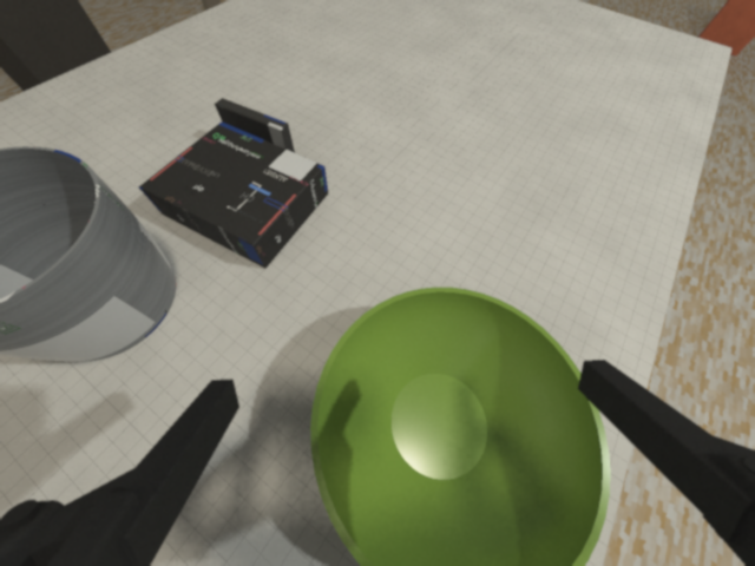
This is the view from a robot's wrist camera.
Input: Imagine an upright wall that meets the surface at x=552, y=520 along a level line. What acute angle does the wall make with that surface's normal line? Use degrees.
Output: 53
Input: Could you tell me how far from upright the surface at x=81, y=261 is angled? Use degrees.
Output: 1
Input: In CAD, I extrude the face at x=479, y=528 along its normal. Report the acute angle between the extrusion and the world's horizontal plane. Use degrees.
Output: 48
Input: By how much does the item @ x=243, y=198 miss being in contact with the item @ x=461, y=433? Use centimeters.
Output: 9
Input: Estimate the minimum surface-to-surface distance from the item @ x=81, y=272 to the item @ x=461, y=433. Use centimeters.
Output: 12
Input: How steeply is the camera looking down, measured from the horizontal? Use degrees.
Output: 62
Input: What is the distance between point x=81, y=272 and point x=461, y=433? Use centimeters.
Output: 21
